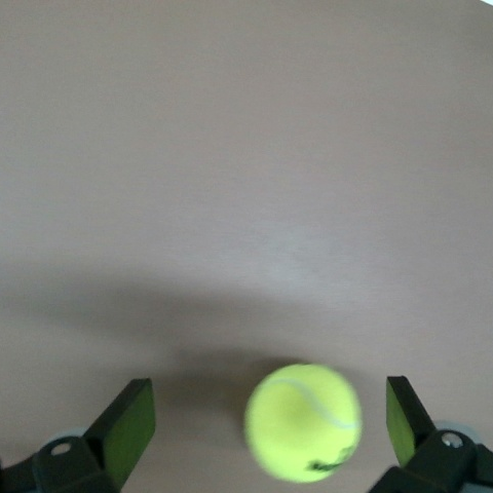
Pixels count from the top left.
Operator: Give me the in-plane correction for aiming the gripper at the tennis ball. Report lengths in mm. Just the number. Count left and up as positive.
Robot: -14, -41
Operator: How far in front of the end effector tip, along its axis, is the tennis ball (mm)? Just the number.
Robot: 54
